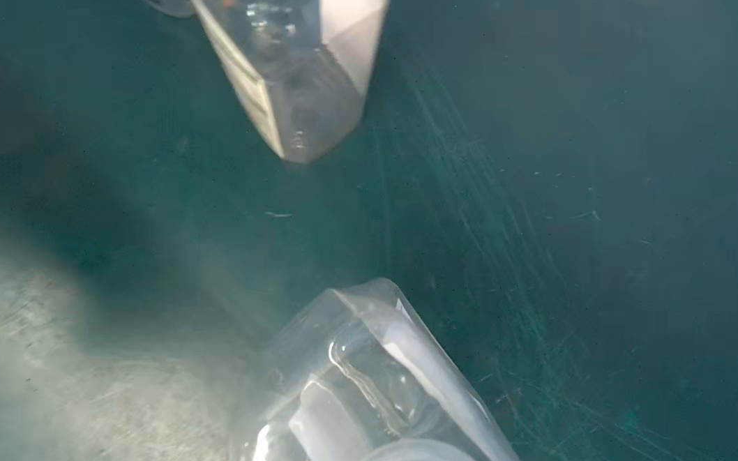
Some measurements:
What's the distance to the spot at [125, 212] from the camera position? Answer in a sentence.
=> In this image, the depth of the spot at [125, 212] is roughly 27.6cm.
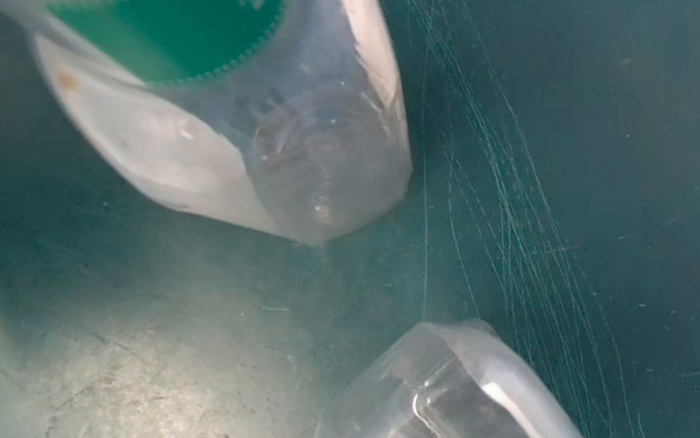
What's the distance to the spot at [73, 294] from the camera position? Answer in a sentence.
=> In this image, the depth of the spot at [73, 294] is roughly 25.5cm.
